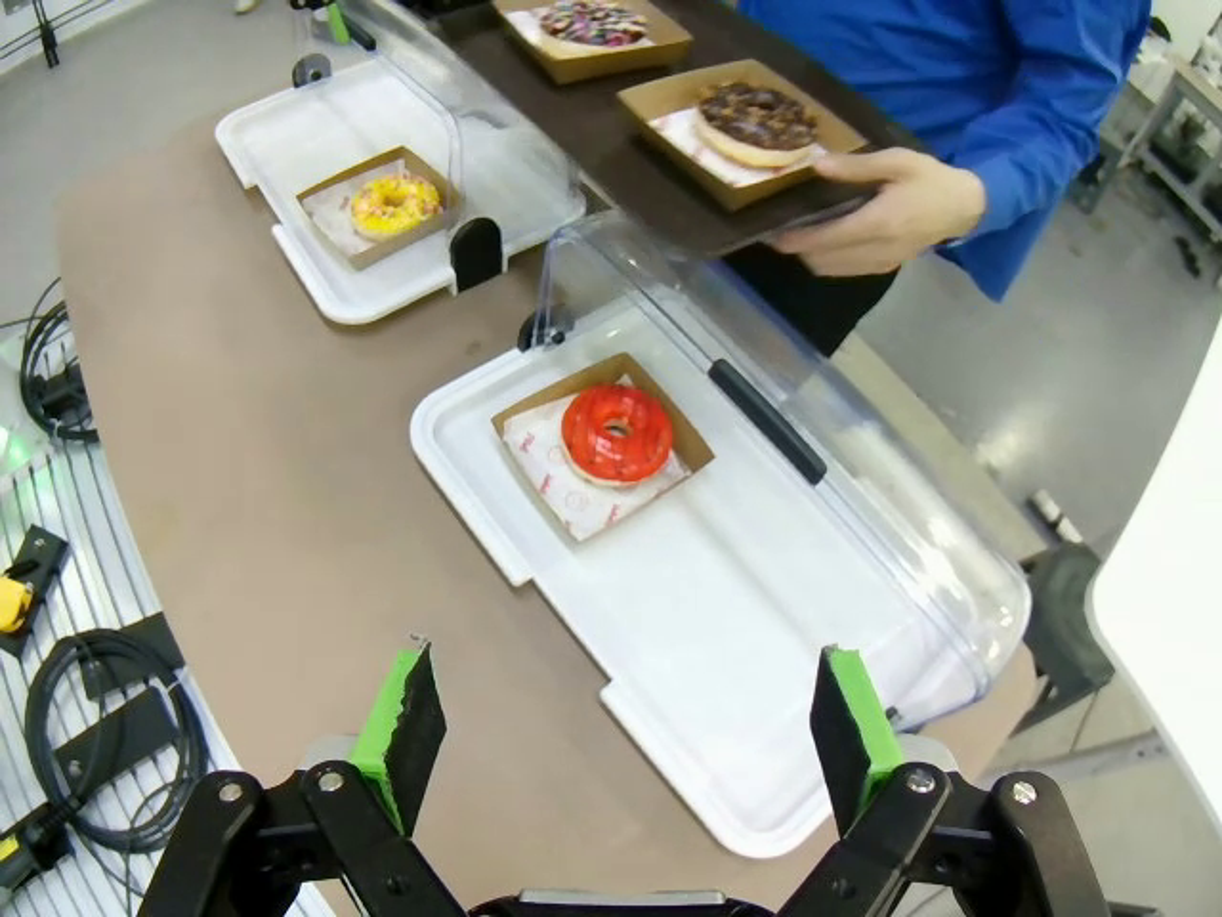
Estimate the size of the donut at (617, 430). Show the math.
True span ≈ 9.2 cm
Edges: (562, 434), (673, 434)
Apparent span = 673 - 562 = 111 px
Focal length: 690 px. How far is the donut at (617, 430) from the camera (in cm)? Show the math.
Distance = focal length · true span / apparent span = 690 · 9.2 / 111 = 57.2 cm
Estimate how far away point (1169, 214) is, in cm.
301.4
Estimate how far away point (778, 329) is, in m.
0.459
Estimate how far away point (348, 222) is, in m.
0.667
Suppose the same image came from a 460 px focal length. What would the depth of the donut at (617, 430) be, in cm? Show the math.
Distance = focal length · true span / apparent span = 460 · 9.2 / 111 = 38.1 cm
